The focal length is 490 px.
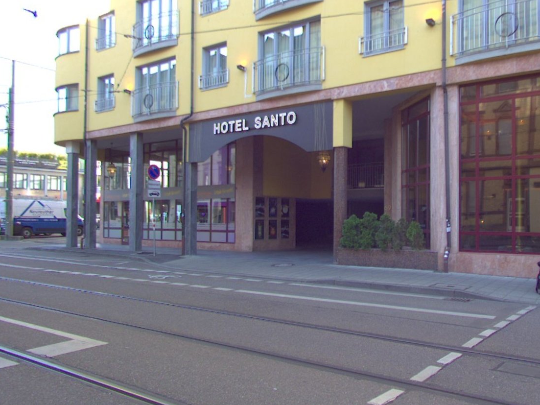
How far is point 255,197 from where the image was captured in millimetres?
21060

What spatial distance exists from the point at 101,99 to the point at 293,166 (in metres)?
9.12

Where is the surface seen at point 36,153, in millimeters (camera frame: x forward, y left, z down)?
(63494, 27662, -5773)

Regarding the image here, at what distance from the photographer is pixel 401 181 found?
607 inches

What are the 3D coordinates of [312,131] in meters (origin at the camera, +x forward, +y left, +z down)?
(15.30, -1.35, -2.18)

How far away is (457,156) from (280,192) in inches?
432

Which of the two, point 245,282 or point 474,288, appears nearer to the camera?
point 474,288

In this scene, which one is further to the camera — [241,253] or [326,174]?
[326,174]

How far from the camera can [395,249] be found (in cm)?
1317

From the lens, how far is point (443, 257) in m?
12.4

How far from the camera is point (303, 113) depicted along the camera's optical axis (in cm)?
1558

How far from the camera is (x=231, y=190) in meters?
21.7

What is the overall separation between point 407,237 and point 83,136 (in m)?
16.9

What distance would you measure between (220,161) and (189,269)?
305 inches

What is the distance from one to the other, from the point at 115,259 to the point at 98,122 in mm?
6399

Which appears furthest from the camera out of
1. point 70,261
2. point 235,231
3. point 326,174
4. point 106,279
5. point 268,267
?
point 326,174

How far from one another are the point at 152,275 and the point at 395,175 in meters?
7.99

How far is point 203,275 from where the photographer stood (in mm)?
14270

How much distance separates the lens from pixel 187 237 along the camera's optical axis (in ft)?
63.1

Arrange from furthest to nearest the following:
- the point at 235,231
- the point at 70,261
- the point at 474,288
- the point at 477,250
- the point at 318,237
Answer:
1. the point at 318,237
2. the point at 235,231
3. the point at 70,261
4. the point at 477,250
5. the point at 474,288

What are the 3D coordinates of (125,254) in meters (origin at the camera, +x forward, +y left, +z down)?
(21.41, 5.92, 2.12)

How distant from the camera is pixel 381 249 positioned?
13507 mm

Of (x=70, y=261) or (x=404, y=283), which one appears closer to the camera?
(x=404, y=283)
